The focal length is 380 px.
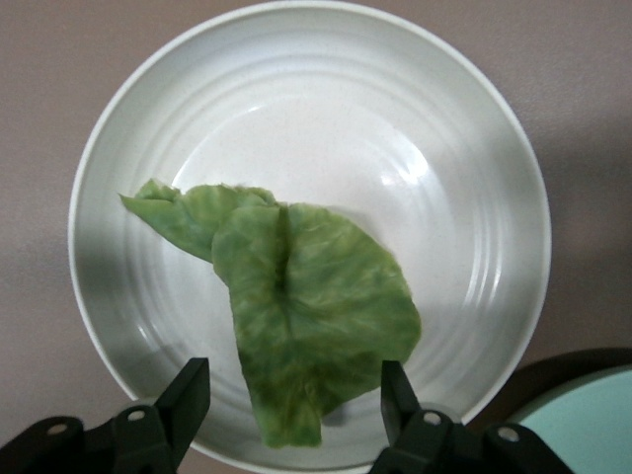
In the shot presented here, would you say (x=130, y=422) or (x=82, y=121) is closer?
(x=130, y=422)

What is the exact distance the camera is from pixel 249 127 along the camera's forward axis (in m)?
0.17

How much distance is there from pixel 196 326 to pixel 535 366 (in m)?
0.17

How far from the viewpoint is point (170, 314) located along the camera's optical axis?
0.18 meters

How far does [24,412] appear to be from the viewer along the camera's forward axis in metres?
0.20

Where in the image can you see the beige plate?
[326,109]

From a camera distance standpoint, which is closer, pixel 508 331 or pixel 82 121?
pixel 508 331

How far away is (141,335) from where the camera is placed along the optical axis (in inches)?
6.95

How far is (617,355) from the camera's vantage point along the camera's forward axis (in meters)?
0.18

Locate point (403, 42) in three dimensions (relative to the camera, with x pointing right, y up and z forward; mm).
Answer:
(33, 78, 149)

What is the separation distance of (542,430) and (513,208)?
0.350 ft

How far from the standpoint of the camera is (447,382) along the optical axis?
0.17 m

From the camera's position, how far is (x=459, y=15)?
0.17 m

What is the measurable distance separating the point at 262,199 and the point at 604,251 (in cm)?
15.9

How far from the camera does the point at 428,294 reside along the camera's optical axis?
0.18m

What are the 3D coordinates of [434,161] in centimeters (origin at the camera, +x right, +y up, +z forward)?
(5.0, 3.5, 16.7)

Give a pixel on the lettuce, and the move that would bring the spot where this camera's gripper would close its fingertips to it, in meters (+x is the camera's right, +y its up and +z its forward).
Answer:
(306, 316), offset (0.005, 0.030, 0.001)

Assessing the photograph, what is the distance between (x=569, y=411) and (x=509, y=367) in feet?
0.15
